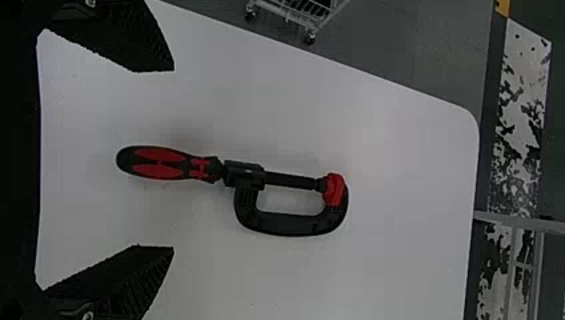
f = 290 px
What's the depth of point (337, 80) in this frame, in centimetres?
31.2
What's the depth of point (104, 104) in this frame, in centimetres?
23.3
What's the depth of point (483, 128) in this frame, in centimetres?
147.4
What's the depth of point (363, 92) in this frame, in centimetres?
32.3
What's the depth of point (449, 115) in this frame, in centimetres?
36.9
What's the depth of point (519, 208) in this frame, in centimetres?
155.7
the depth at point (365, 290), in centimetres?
31.3
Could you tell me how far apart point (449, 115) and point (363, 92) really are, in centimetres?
13.4
